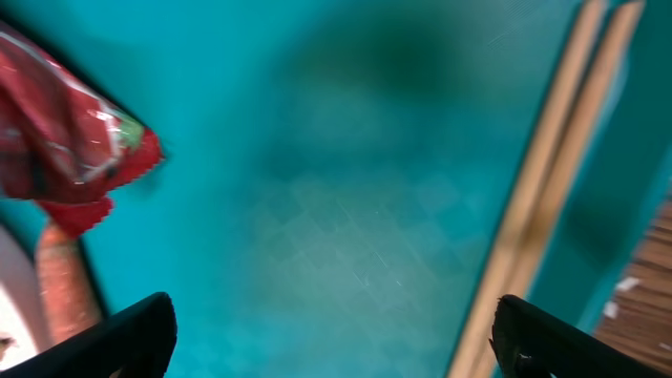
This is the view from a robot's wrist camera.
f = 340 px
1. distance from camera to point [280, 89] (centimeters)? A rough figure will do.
12 centimeters.
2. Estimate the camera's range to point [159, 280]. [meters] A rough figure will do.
0.16 meters.
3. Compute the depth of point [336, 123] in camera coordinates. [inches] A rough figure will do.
5 inches.
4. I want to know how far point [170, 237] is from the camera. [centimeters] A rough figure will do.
15 centimeters.
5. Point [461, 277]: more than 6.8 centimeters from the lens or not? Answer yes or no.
Yes.
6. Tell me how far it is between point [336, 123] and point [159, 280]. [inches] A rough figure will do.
4 inches.
